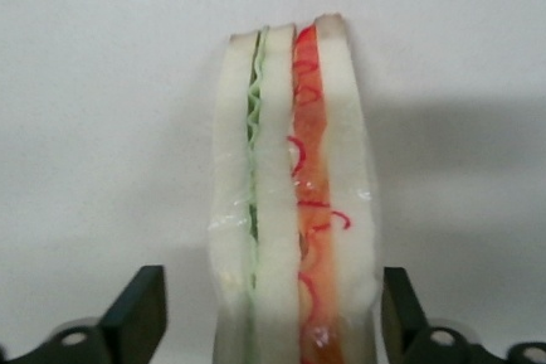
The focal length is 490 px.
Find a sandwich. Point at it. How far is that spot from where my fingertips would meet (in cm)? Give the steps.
Where the fingertips would meet: pixel (276, 284), depth ≈ 16.3 cm
Sandwich: pixel (291, 222), depth ≈ 14.4 cm
Ahead = object depth − fingertip depth = 14.4 − 16.3 = -1.9 cm
Right of the fingertips ≈ 0.6 cm
Down from the fingertips ≈ -2.4 cm
Straight-line distance = √(ahead² + right² + down²) = √((-1.9)² + 0.6² + (-2.4)²) = 3.1 cm
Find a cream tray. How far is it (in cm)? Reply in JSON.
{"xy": [536, 71], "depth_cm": 19.6}
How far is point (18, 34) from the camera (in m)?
0.201
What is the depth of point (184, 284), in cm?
21.9
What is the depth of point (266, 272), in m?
0.136
